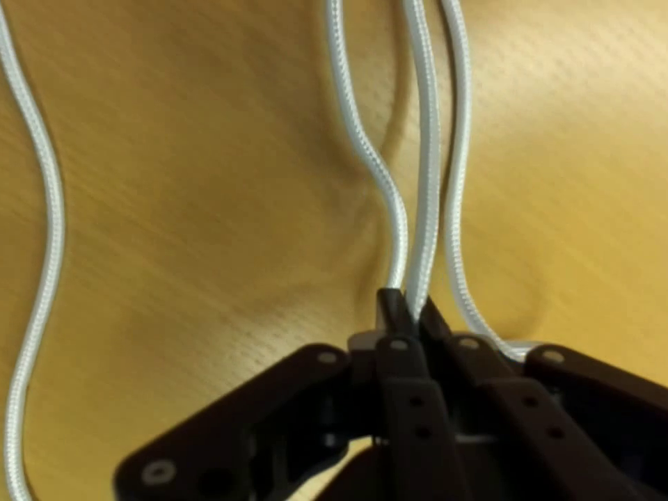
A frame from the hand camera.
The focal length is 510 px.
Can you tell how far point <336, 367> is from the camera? around 11.6 cm
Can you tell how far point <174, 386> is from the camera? around 22.0 cm
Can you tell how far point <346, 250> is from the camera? around 21.6 cm
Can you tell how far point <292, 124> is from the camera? around 20.2 cm
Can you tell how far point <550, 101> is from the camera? around 21.2 cm
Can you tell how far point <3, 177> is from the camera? around 19.5 cm
